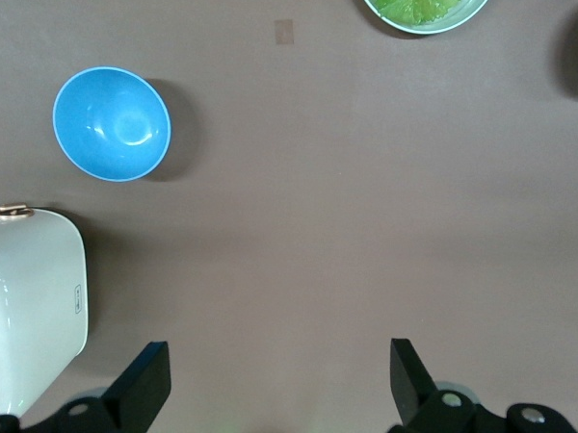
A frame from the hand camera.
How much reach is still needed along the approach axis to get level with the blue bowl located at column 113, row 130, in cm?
The blue bowl located at column 113, row 130: 33.4 cm.
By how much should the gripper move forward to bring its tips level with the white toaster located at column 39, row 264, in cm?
26.4 cm in the pointing direction.
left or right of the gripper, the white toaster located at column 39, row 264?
From what I can see, left.
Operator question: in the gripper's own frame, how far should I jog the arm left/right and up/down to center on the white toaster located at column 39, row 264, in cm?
Move the gripper 29.9 cm to the left and 2.8 cm down.
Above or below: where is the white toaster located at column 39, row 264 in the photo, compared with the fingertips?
In the photo, the white toaster located at column 39, row 264 is above the fingertips.
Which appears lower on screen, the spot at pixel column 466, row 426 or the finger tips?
In the photo, the spot at pixel column 466, row 426 appears lower than the finger tips.
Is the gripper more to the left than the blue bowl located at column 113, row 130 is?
No
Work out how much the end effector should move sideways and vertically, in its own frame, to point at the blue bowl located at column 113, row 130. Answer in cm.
In the tool frame, pointing the fingers straight at the blue bowl located at column 113, row 130 calls for a shift of 24.2 cm to the left and 13.3 cm up.
